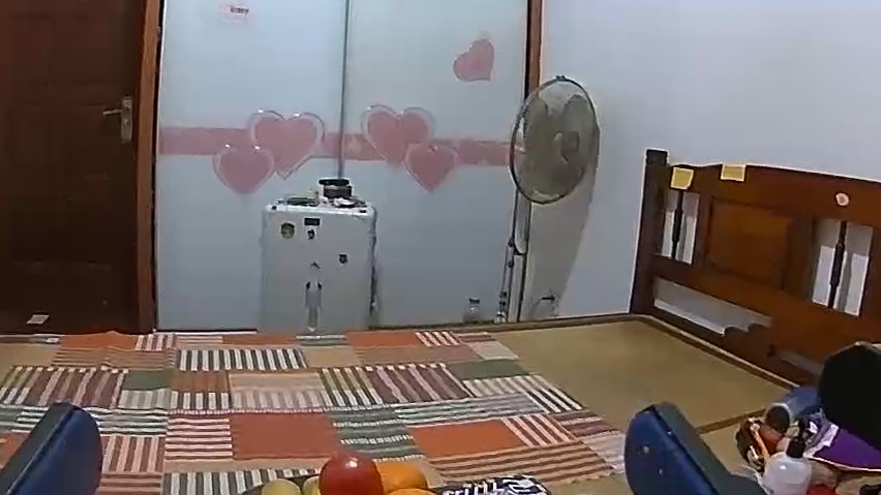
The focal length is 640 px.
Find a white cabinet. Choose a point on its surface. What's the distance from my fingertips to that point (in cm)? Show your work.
Where the fingertips would meet: pixel (366, 394), depth ≈ 13.1 cm
White cabinet: pixel (319, 266), depth ≈ 204.2 cm
Forward = object depth − fingertip depth = 204.2 − 13.1 = 191.1 cm
Right of the fingertips ≈ -15.7 cm
Down from the fingertips ≈ 8.6 cm
Total distance = √(forward² + right² + down²) = √(191.1² + (-15.7)² + 8.6²) = 191.9 cm
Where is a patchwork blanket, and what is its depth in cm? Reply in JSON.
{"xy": [324, 400], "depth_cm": 119.5}
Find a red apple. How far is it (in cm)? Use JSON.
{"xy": [352, 485], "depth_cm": 43.0}
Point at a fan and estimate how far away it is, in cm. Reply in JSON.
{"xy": [556, 152], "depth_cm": 205.2}
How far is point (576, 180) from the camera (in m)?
2.13
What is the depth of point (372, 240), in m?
2.06
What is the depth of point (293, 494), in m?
0.47
